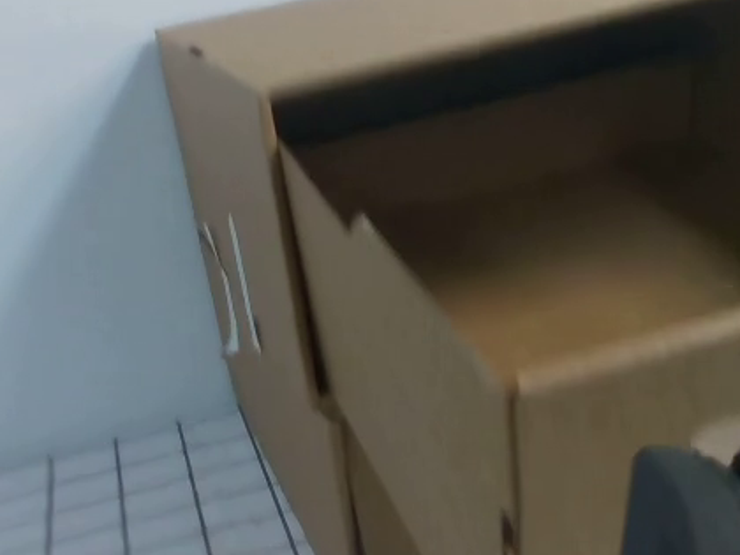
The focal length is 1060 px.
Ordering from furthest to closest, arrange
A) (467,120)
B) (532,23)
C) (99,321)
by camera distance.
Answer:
(99,321), (467,120), (532,23)

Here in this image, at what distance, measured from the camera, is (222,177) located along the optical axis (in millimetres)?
496

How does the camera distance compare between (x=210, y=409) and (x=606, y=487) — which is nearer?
(x=606, y=487)

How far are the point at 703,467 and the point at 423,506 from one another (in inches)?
9.14

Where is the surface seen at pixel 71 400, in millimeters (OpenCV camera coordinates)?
(-194, 80, 684)

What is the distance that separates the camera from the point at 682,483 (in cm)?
10.2

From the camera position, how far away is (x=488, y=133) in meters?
0.563

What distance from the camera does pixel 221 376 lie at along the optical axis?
711 millimetres

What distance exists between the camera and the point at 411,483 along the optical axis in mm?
339

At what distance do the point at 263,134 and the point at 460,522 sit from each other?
16.3 cm

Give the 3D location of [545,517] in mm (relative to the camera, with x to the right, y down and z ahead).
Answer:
(42, 58, 262)

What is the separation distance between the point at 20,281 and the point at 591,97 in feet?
1.148

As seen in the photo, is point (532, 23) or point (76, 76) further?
point (76, 76)

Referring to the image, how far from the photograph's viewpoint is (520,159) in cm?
57.4

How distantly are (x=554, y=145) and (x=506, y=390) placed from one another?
35.3cm

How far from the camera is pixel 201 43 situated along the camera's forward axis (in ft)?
1.718

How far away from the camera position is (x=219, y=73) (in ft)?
1.462

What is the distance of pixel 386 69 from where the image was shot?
40.2 cm

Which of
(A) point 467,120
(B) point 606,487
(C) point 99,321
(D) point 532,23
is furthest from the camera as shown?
(C) point 99,321

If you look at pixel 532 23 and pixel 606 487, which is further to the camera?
pixel 532 23

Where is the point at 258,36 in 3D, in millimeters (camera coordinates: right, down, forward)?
(-54, -115, 511)
